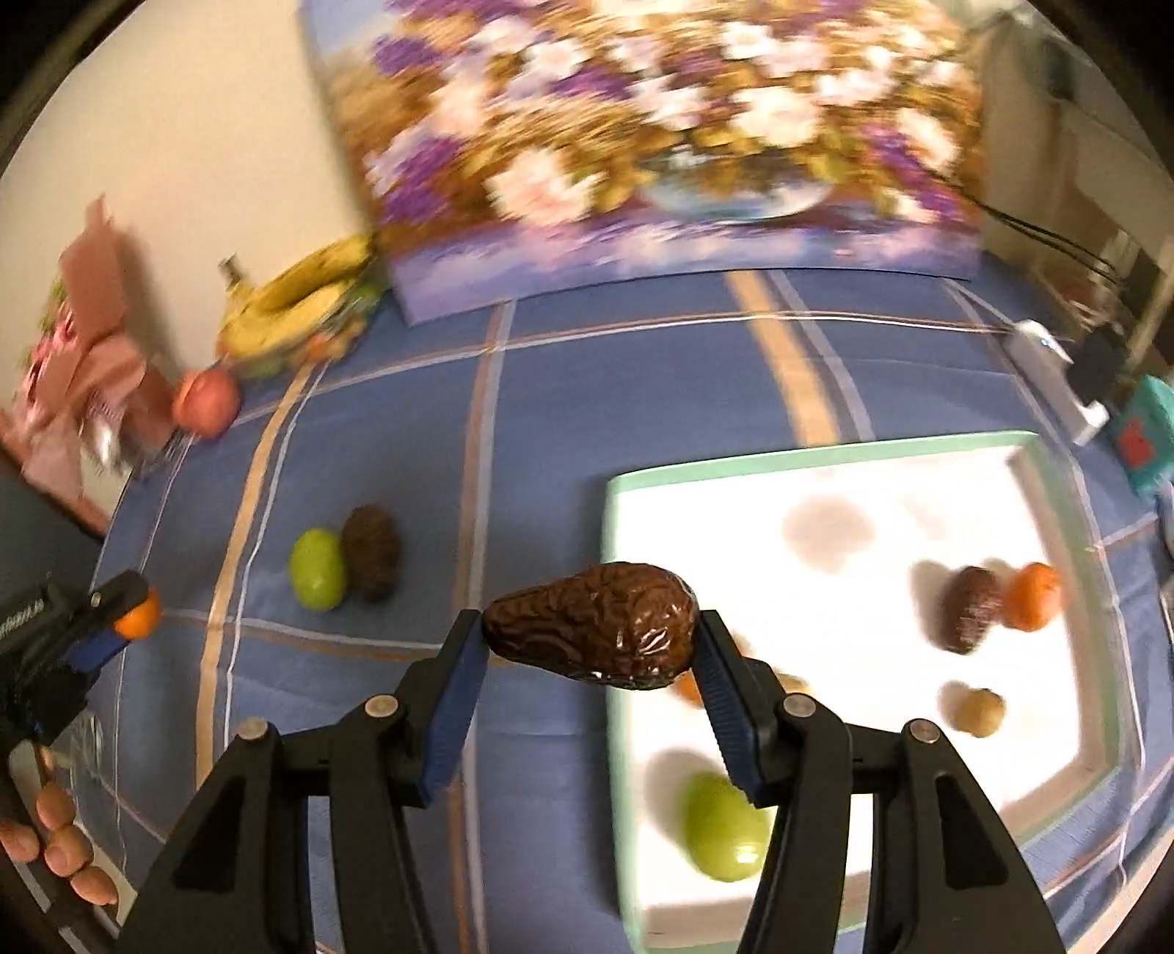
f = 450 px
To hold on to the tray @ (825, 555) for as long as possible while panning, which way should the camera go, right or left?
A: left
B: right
B
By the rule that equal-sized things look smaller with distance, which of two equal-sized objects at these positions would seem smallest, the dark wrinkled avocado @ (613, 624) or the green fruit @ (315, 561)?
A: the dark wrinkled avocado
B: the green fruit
B
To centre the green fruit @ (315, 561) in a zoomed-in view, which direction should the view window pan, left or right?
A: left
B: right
A
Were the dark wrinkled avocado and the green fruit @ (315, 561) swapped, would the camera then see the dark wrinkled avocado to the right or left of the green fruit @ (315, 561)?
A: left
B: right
A
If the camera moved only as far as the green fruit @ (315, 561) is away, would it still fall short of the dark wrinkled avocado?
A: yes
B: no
B
